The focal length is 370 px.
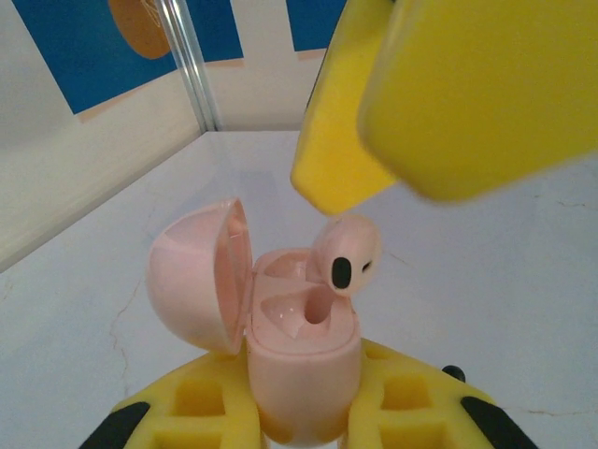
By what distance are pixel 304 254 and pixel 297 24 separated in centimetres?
65.5

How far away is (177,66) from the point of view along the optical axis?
737mm

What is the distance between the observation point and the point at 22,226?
50.7 cm

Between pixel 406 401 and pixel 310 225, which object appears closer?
pixel 406 401

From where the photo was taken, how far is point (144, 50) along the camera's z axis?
0.666 meters

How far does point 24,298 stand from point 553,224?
1.852 ft

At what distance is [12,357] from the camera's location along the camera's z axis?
0.338 metres

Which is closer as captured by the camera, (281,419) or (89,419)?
(281,419)

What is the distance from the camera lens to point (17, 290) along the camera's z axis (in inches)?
16.77

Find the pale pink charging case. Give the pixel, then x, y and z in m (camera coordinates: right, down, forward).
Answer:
(304, 359), at (0.001, 0.021, 0.056)

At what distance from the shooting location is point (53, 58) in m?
0.531

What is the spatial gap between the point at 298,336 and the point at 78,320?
0.381 meters

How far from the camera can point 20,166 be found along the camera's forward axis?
50.2 cm

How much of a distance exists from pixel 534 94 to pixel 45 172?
25.05 inches

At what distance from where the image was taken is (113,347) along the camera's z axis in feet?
1.069

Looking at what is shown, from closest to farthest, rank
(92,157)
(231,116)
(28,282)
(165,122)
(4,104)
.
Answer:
(28,282), (4,104), (92,157), (165,122), (231,116)

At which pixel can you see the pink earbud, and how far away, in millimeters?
(344,255), 68 millimeters

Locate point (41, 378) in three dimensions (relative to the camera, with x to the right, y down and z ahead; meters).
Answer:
(-0.221, 0.132, 0.312)

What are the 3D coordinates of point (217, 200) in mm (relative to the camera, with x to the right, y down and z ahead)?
(-116, -33, 518)
